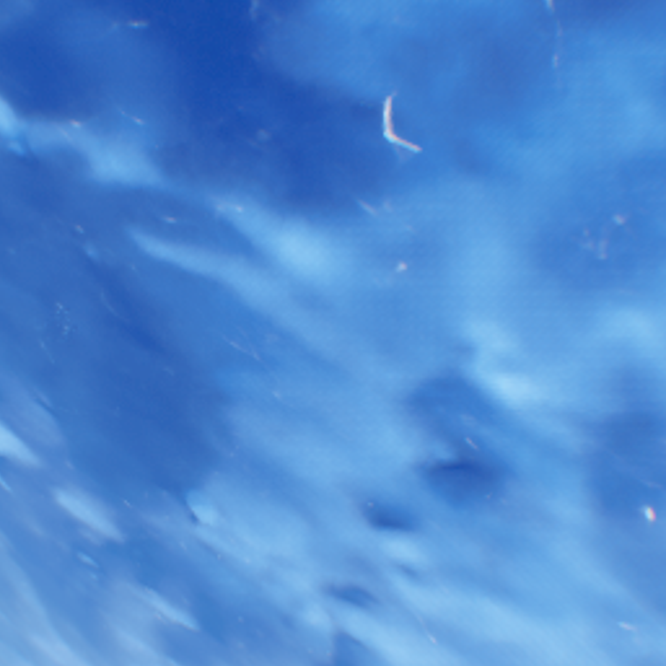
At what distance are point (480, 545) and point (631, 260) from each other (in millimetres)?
3956

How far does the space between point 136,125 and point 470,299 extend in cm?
387

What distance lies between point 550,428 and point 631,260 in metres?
1.96

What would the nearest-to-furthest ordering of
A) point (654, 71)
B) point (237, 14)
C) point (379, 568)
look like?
point (654, 71)
point (237, 14)
point (379, 568)

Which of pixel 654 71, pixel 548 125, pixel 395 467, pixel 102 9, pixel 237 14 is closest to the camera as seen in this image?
pixel 654 71

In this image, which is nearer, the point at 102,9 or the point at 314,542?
the point at 102,9

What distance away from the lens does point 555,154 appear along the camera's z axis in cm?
729

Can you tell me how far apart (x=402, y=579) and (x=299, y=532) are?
1.48 metres

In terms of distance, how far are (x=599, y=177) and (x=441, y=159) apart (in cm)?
126

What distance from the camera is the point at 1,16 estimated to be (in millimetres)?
8783

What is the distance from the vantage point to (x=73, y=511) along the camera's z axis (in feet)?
45.1

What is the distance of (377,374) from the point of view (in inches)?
364

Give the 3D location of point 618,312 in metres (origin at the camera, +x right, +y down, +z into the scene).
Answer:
(2.33, -0.12, 7.78)

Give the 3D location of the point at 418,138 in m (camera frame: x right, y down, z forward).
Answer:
(0.66, -1.64, 7.67)

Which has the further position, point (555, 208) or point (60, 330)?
point (60, 330)

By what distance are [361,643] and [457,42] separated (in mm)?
8390

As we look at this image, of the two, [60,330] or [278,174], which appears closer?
[278,174]

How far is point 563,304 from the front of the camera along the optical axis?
26.0 ft

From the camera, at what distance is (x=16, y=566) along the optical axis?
1602 centimetres

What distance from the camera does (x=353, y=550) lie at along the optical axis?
11.0 metres

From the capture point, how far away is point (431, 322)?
860 cm

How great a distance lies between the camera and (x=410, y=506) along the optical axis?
33.1ft

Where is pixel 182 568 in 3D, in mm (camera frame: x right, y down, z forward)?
(-2478, 3897, 13129)
